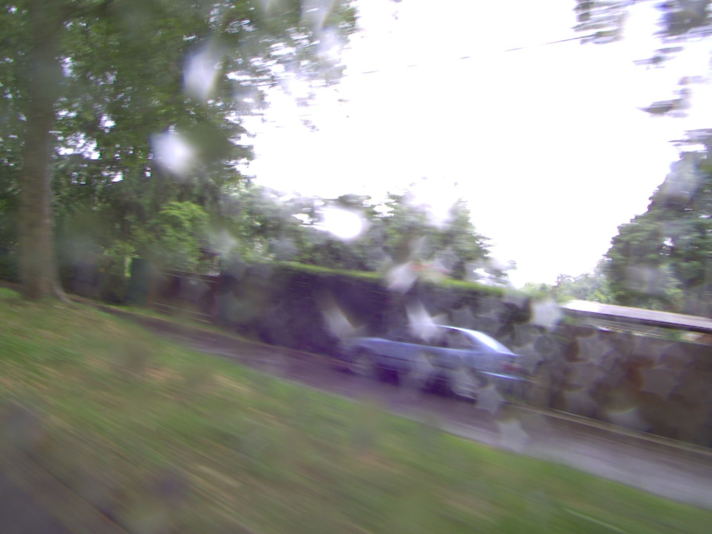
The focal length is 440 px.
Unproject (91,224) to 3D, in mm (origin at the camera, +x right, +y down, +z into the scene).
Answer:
(-11962, -1809, 20825)

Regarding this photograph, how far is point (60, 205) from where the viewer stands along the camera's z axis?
742 inches

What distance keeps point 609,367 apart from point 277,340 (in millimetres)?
9315

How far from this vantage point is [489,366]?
27.4 ft

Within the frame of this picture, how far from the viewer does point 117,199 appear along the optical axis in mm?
21354

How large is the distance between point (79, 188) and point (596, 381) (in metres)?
22.2

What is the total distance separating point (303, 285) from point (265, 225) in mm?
5089

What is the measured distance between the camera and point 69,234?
21.8m

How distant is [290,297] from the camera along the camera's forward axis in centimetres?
1355

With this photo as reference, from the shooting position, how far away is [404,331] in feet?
37.4

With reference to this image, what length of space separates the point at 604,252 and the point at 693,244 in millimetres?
5968

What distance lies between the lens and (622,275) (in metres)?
28.0

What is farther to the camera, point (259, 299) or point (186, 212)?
point (186, 212)

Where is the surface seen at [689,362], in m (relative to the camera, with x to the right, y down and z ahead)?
(6.38, 1.77, 7.97)

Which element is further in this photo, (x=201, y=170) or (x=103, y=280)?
(x=201, y=170)

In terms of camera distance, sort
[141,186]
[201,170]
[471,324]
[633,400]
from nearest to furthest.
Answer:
[633,400], [471,324], [201,170], [141,186]

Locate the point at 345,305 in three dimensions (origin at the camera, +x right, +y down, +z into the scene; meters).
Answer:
(-0.29, 1.06, 12.47)

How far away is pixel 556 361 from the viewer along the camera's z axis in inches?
367

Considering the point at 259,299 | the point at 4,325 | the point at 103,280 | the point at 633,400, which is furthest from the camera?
the point at 103,280

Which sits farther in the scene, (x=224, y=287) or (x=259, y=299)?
(x=224, y=287)

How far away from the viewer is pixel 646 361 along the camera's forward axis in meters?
8.40

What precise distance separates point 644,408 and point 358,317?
7014 millimetres

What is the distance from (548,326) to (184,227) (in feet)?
53.0
